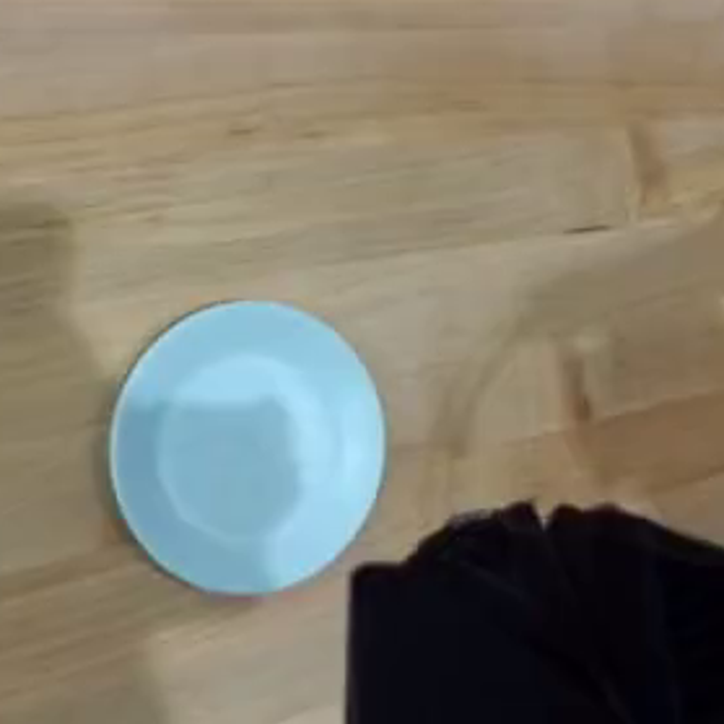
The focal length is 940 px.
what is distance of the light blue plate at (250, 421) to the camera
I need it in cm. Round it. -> 37 centimetres
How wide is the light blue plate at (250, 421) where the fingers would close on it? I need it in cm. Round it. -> 11 centimetres
